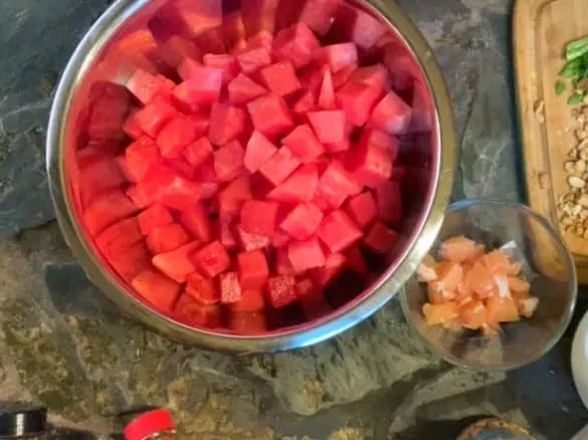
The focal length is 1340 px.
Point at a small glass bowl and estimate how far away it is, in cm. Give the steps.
Position in the image: (535, 267)
Endpoints: (480, 368), (527, 207)
Apparent size = √((527 - 480)² + (368 - 207)²) = 168 px
True size ≈ 12.3 cm
Distance from the camera = focal length · true size / apparent size = 1340 · 12.3 / 168 = 98.1 cm
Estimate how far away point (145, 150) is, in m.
0.90
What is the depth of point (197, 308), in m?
0.90
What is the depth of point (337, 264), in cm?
90.5
